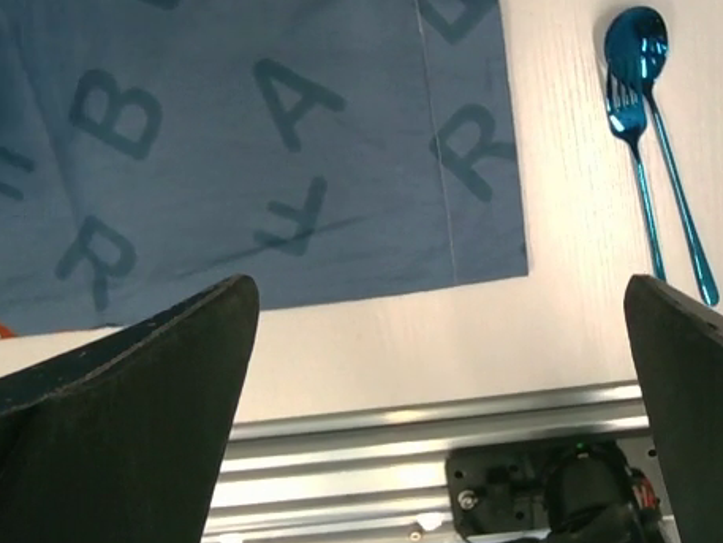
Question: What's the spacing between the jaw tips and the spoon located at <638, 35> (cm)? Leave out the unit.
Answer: 26.9

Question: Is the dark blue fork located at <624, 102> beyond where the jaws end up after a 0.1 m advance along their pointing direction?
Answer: Yep.

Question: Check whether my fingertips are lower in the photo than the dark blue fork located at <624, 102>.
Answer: Yep.

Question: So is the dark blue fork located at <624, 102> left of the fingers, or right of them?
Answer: right

